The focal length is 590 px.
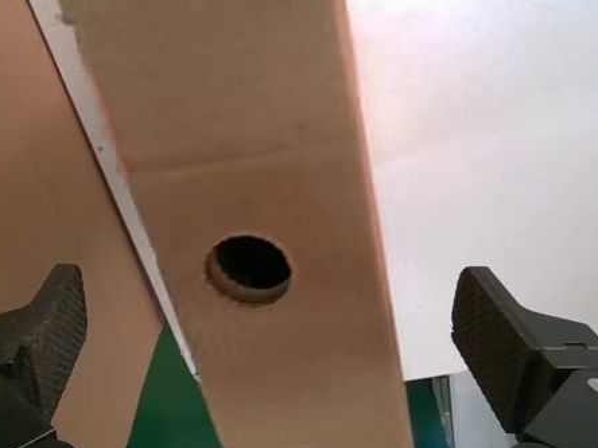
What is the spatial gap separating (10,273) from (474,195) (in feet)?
1.00

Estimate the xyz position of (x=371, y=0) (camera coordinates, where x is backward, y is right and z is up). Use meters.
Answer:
(-0.346, 0.040, 0.127)

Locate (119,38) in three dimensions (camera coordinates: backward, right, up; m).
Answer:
(-0.115, -0.036, 0.037)

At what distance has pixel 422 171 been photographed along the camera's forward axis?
410mm

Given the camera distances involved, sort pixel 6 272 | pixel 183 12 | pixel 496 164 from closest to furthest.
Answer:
pixel 183 12 < pixel 6 272 < pixel 496 164

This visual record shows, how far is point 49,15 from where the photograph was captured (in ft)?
1.16

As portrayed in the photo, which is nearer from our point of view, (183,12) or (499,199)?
(183,12)

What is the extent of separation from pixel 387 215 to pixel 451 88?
0.10 m

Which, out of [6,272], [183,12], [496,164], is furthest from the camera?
[496,164]

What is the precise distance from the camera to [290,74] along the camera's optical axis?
0.12 meters

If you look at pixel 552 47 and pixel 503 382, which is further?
pixel 552 47

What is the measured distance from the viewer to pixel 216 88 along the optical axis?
4.74 inches

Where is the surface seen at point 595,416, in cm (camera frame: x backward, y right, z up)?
(-10.0, 4.8, -3.2)

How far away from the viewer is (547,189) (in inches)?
16.50

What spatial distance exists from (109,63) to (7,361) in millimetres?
63

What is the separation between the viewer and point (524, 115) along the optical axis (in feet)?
1.28

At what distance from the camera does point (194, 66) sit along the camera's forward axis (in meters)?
0.12

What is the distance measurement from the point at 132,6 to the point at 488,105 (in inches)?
12.32

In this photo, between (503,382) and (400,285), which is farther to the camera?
(400,285)

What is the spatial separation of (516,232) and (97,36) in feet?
1.24

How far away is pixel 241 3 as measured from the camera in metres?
0.11

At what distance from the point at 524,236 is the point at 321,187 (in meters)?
0.34

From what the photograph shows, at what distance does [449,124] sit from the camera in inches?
15.41
